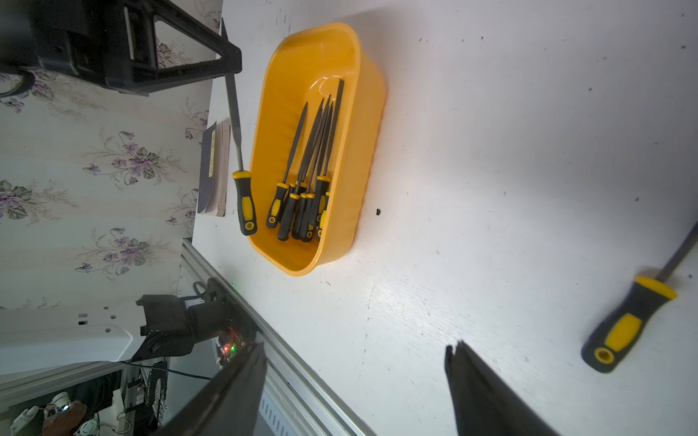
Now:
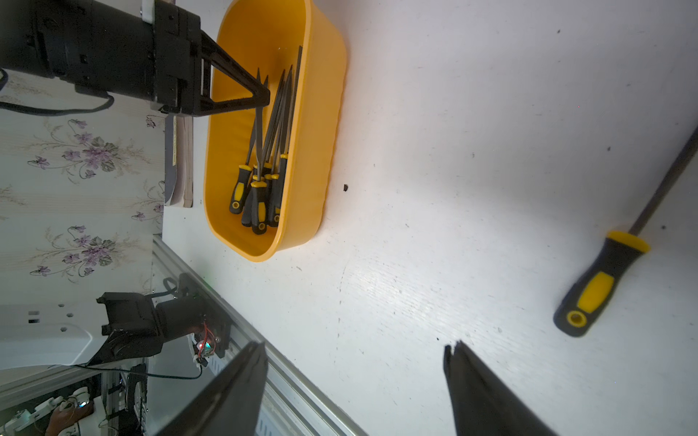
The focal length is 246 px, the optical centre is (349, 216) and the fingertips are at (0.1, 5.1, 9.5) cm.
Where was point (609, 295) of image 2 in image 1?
[636, 336]
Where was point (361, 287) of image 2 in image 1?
[389, 306]
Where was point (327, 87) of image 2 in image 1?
[368, 121]
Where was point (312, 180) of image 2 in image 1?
[349, 203]
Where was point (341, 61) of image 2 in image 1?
[381, 98]
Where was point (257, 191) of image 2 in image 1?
[293, 207]
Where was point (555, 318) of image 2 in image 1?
[583, 353]
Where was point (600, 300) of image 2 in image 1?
[628, 340]
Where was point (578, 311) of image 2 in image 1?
[605, 348]
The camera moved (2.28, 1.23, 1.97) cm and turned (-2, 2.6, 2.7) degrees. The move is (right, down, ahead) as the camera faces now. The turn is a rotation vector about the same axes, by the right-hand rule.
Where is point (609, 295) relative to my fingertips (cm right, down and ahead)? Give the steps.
In image 1: (636, 336)
Lens distortion: small, but non-square pixels can throw off triangulation
Depth by eye ≈ 13.3 cm
Right of the camera ≈ 14.2 cm
Down from the camera ≈ 4.0 cm
From the fingertips = (right, down, depth) - fingertips = (14.2, 4.0, 13.3) - (0.1, 5.1, 9.5) = (14.1, -1.1, 3.8) cm
Is that point where the fingertips would close? no
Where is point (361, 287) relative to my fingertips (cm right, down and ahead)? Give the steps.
In image 1: (389, 306)
Lens distortion: small
With the camera's turn undone = (389, 306) rotated by (2, -2.6, -2.7) degrees = (381, 294)
Shift in x = 381 - 361 = 20 px
Pixels from centre = 381 - 349 = 32 px
Depth = (focal length · move right - pixels from centre · move ahead) / shift = (246 · 2.28 - 32 · 1.97) / 20 = (560.88 - 63.04) / 20 = 497.84 / 20 = 24.9 cm
Right of the camera ≈ 1.2 cm
Down from the camera ≈ 6.7 cm
From the fingertips = (right, down, depth) - fingertips = (1.2, 6.7, 24.9) - (0.1, 5.1, 9.5) = (1.1, 1.6, 15.4) cm
Is that point where the fingertips would close? no
